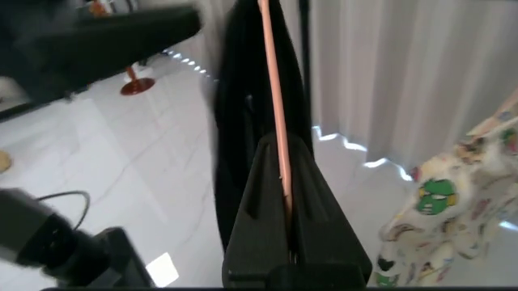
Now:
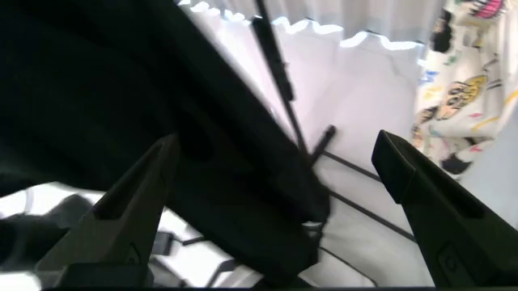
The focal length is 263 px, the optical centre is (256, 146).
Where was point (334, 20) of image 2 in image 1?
[361, 142]
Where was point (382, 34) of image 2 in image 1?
[400, 165]
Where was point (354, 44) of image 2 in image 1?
[374, 165]
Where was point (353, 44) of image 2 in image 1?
[373, 166]
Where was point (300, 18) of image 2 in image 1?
[333, 132]
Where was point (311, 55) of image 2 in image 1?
[334, 164]
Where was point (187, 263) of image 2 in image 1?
out of view
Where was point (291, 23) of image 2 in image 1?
[325, 133]
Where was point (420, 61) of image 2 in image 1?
hidden
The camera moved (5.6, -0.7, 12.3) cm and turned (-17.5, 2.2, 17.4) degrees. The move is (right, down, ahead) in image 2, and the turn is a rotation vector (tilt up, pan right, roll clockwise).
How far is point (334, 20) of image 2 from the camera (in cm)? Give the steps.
Same point in image 1: (361, 142)
Lens distortion: small
Corrected for the turn = (361, 142) rotated by (17.5, -2.2, -17.4) degrees = (338, 28)
Parallax in y = 28 - 20 = 8 px, too small to triangulate
Depth ≈ 141.6 cm
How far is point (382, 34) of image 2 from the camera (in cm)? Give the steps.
Same point in image 1: (400, 165)
Lens distortion: small
Corrected for the turn = (400, 165) rotated by (17.5, -2.2, -17.4) degrees = (381, 41)
Parallax in y = 41 - 34 = 7 px, too small to triangulate
Depth ≈ 132.6 cm
